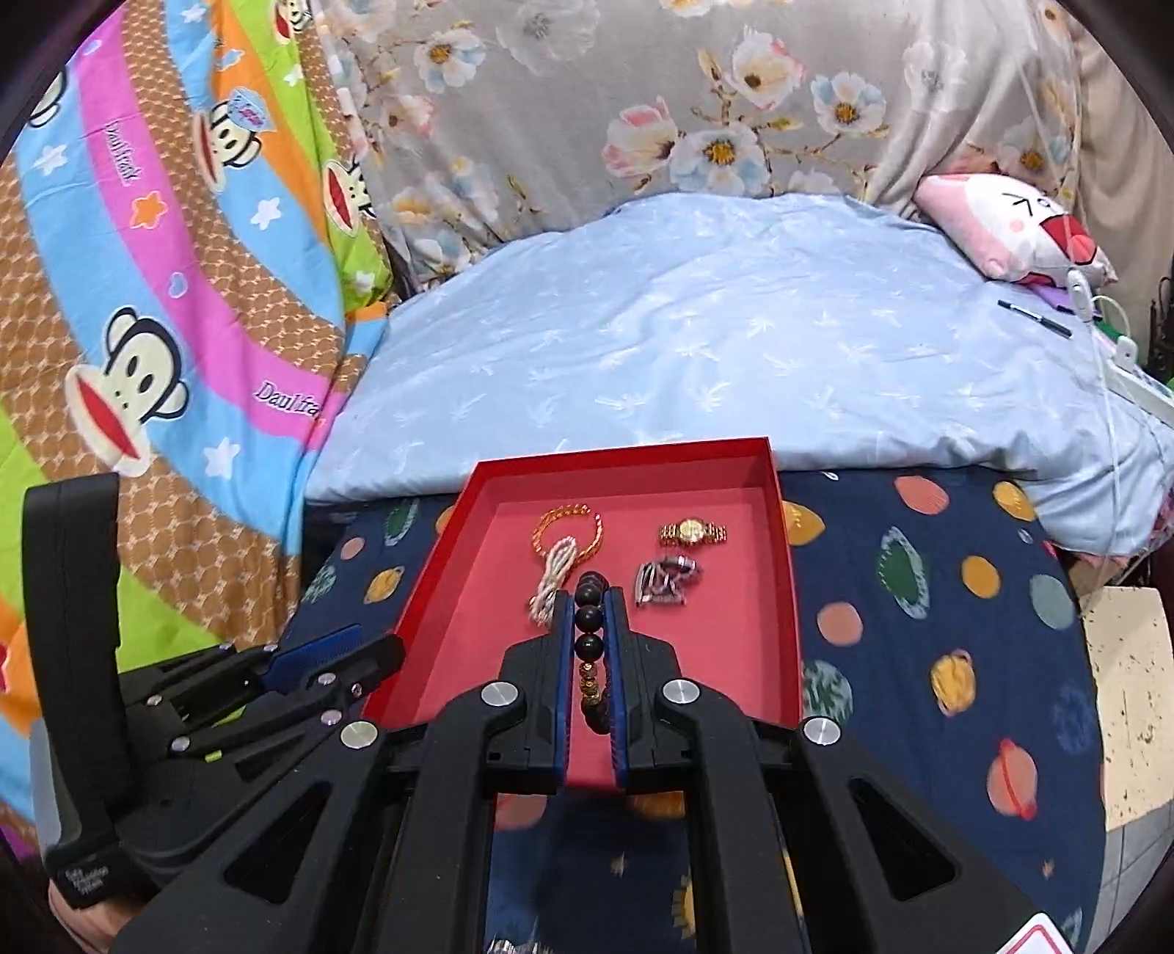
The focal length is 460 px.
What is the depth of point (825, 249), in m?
0.645
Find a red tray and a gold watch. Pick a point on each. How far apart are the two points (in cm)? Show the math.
Red tray: pixel (735, 637), depth ≈ 26.2 cm
Gold watch: pixel (695, 531), depth ≈ 31.7 cm
Gap in the image plane ≈ 6.4 cm
Depth gap = 31.7 - 26.2 = 5.5 cm
Distance = √(gap in the image plane² + depth gap²) = √(6.4² + 5.5²) = 8.4 cm
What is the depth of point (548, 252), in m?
0.884
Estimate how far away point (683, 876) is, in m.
0.166
